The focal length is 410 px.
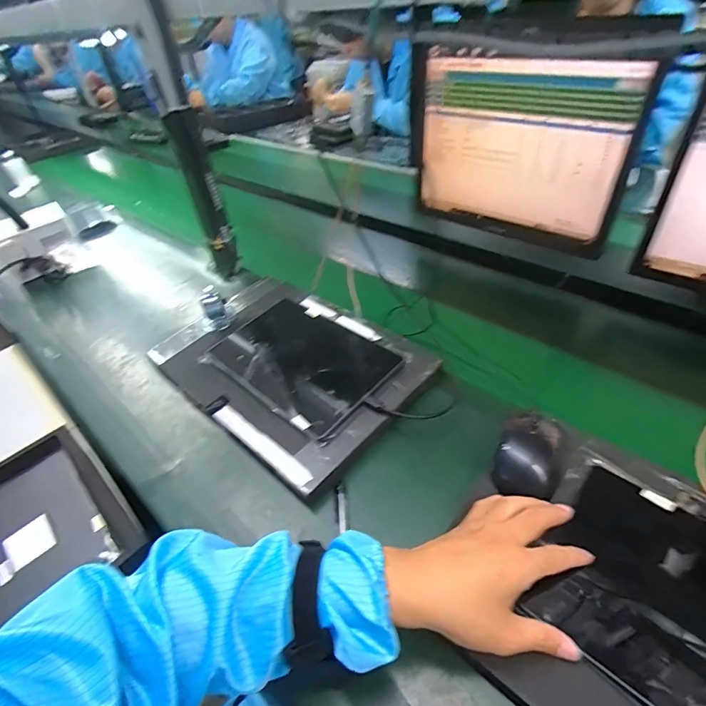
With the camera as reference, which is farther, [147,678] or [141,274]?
[141,274]

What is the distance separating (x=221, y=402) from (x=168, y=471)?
0.343ft

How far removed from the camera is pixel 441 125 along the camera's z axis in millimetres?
706

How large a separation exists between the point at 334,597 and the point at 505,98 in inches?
28.22

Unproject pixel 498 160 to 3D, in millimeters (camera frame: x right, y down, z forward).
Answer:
(243, -323, 691)

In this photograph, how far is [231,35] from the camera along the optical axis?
6.030 ft

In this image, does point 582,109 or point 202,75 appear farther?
point 202,75

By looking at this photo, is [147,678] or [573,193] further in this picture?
[573,193]

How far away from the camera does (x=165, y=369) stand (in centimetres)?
61.8

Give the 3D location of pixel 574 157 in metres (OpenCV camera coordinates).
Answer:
(0.331, -0.293, 0.616)

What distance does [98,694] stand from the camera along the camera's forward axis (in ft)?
0.804

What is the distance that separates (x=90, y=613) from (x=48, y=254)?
824 mm

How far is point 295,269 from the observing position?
100.1 centimetres

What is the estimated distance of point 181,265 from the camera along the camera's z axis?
953mm

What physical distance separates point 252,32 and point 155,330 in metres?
1.853

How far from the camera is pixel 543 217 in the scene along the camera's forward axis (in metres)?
0.687

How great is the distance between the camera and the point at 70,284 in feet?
2.892

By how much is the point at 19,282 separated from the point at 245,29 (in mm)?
1643

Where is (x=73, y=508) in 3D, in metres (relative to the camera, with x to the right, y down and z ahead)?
(-0.426, 0.236, 0.629)

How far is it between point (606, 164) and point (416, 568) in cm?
60.7

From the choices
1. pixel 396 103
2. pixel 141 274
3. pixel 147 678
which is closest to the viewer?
pixel 147 678

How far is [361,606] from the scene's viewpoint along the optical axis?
28.8 cm

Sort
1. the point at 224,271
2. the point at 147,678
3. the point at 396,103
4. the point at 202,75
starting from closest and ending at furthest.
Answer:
1. the point at 147,678
2. the point at 224,271
3. the point at 396,103
4. the point at 202,75
